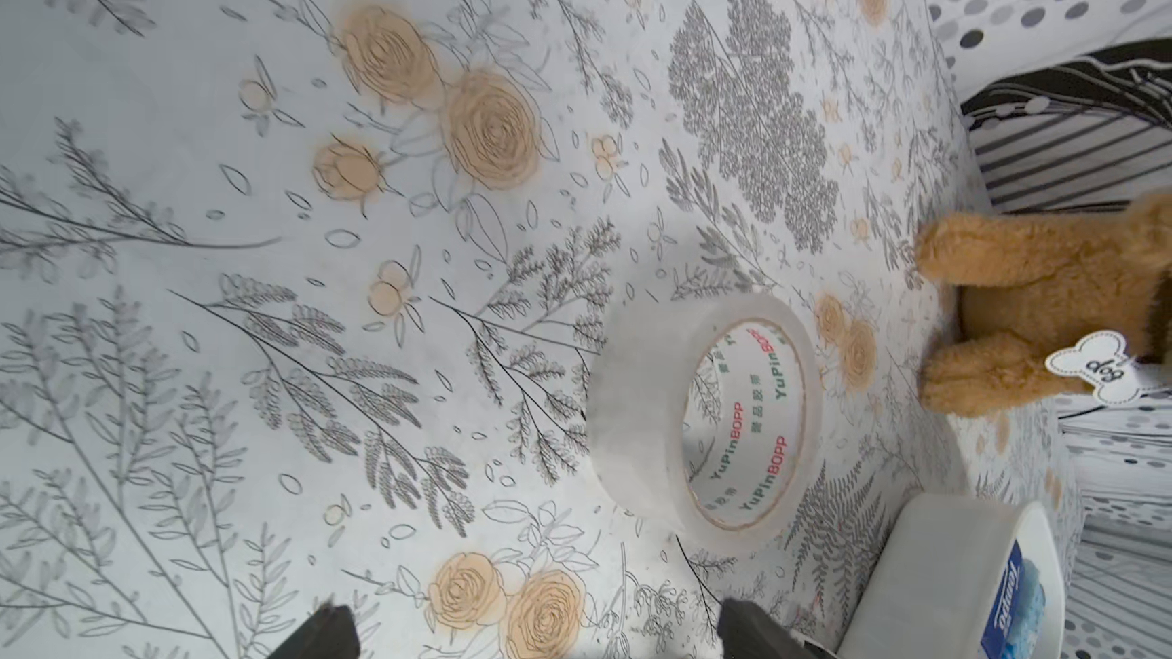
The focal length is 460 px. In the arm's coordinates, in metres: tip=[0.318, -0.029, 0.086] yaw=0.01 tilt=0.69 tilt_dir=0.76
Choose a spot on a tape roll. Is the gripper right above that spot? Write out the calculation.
Tape roll: pixel (704, 461)
Where the gripper would land: (416, 513)
Error right in the image ≈ 0.148 m
Error up in the image ≈ 0.000 m
Image right, in the arm's axes = (cos(yaw), sin(yaw)) = (cos(0.01), sin(0.01)) = (1.000, 0.010)
Image up, in the arm's axes = (-sin(yaw), cos(yaw)) = (-0.010, 1.000)
Move = error right * image right + error up * image up = 0.148 * (1.000, 0.010) + 0.000 * (-0.010, 1.000) = (0.148, 0.001) m
Target = tip + move = (0.318, -0.029) + (0.148, 0.001) = (0.466, -0.028) m
Length of the move = sqrt(0.148^2 + 0.001^2) = 0.148 m
Lined up (within 0.02 m)? 0.148 >= 0.02, so no
